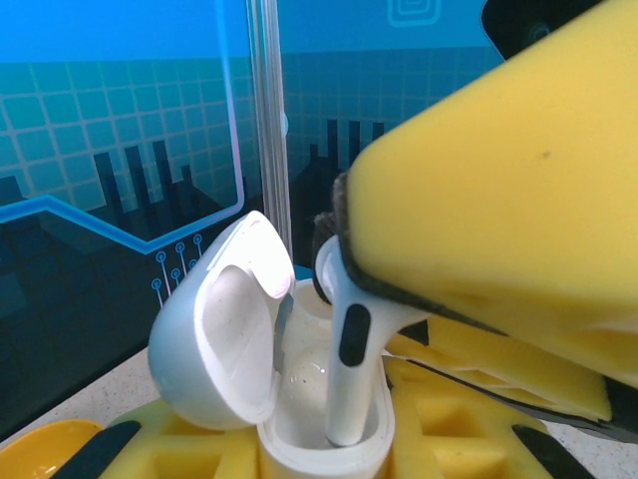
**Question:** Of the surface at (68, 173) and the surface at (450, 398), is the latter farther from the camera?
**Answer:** No

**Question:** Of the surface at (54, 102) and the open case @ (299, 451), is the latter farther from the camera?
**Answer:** No

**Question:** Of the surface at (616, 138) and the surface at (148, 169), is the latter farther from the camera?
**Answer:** Yes

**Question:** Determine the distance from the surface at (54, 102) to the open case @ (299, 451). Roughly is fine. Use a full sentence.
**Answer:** The Euclidean distance from the surface at (54, 102) to the open case @ (299, 451) measures 0.52 m.

